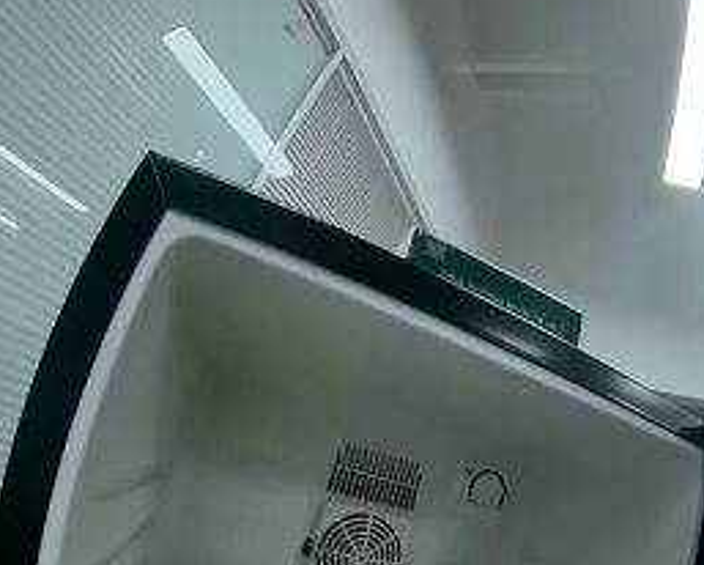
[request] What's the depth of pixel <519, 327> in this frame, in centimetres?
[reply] 20.4 cm
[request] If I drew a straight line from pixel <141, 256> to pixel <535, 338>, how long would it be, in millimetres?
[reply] 189 mm
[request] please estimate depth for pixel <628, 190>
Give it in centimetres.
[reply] 237.7 cm
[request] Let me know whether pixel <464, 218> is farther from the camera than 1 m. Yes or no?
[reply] yes
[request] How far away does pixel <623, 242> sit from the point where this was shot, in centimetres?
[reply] 258.0 cm
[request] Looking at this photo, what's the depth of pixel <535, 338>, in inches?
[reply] 8.0 in
